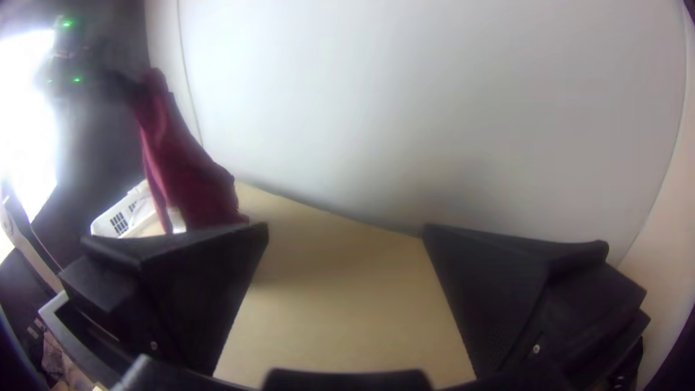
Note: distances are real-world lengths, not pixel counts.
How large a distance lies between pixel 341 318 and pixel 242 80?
79.2cm

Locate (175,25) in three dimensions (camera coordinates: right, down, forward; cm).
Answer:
(-86.4, -70.4, 87.0)

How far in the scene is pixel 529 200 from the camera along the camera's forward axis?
0.505 metres

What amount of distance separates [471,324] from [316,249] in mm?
532

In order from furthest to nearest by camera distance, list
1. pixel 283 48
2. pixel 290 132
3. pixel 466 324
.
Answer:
1. pixel 290 132
2. pixel 283 48
3. pixel 466 324

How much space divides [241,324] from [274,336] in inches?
2.91

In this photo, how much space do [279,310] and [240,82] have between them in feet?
2.448

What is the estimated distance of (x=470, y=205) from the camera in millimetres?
596

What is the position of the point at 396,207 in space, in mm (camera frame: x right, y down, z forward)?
(142, 121, 717)

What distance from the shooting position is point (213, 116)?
98.8cm

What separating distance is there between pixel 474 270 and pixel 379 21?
566mm

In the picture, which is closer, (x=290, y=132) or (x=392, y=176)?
(x=392, y=176)

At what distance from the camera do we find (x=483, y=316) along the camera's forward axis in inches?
2.39

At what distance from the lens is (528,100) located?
1.368ft

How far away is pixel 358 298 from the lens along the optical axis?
17.38 inches

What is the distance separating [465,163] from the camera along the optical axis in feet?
1.824

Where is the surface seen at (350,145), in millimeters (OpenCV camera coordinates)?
(5, -59, 699)

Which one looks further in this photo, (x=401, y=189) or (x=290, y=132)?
(x=290, y=132)

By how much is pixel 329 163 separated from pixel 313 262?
0.329 meters

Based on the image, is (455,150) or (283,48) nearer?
(455,150)

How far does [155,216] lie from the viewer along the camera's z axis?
2.101 ft

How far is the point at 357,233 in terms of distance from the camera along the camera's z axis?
0.606 meters

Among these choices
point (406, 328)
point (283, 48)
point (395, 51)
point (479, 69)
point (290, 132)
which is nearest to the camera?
point (406, 328)
